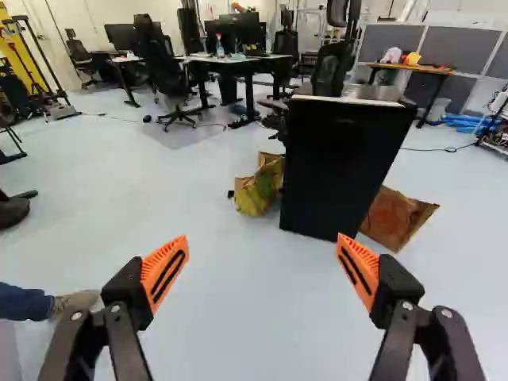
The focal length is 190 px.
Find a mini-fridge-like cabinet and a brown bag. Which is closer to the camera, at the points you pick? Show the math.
Mini-fridge-like cabinet: pixel (342, 166), depth ≈ 85.0 cm
Brown bag: pixel (395, 217), depth ≈ 109.4 cm
Comparison: 85.0 < 109.4
Answer: mini-fridge-like cabinet
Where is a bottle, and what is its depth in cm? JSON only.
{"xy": [219, 48], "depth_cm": 206.0}
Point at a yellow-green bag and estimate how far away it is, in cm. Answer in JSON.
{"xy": [258, 190], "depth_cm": 132.2}
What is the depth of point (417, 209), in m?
1.027
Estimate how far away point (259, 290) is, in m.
0.954
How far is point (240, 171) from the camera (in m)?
1.791
